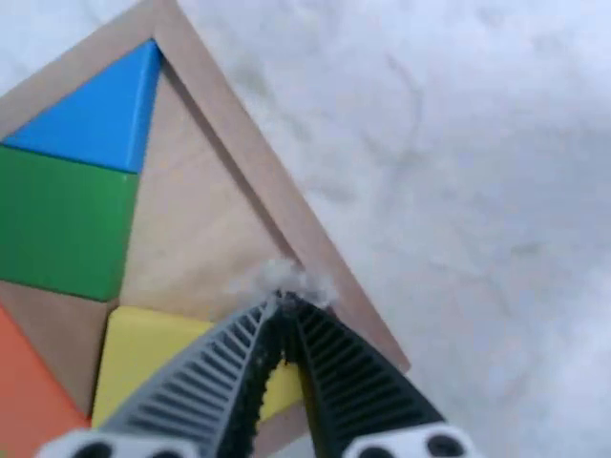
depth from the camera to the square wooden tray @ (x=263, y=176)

approximately 4.3 inches

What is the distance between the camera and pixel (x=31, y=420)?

approximately 4.6 inches

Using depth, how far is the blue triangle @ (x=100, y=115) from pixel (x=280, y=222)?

approximately 2.0 inches

